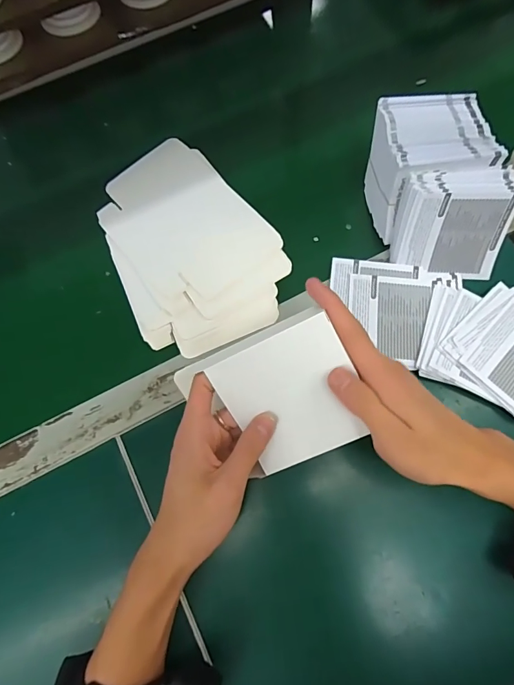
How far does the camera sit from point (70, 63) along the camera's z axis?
50.5cm

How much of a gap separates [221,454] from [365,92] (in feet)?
2.237

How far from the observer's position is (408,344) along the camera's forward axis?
370mm

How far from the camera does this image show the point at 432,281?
0.387 m

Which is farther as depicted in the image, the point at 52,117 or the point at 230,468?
the point at 52,117

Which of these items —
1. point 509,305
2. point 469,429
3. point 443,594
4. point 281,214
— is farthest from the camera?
point 281,214

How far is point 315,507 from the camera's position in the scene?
25.08 inches

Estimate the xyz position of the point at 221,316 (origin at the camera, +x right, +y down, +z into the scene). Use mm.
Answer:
(-33, -25, 386)

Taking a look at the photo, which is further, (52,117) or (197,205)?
(52,117)

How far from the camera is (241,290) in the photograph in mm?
391

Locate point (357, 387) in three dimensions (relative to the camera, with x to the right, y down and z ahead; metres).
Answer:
(0.068, 0.031, 0.278)

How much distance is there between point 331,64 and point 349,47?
0.036m

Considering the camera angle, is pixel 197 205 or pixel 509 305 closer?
pixel 509 305

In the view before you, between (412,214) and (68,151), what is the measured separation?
55.5cm

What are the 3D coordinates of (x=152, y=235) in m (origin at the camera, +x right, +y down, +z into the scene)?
(-0.103, -0.106, 0.404)

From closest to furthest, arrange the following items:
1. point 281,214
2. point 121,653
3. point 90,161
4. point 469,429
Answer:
point 121,653 < point 469,429 < point 90,161 < point 281,214

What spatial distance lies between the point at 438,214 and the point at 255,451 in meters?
0.253

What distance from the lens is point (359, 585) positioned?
1.929 feet

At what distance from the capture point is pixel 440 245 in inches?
14.73

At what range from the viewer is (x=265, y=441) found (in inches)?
11.92

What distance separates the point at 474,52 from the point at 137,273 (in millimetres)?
725

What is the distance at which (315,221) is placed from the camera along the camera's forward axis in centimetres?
78.3

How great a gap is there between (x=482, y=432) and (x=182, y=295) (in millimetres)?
275
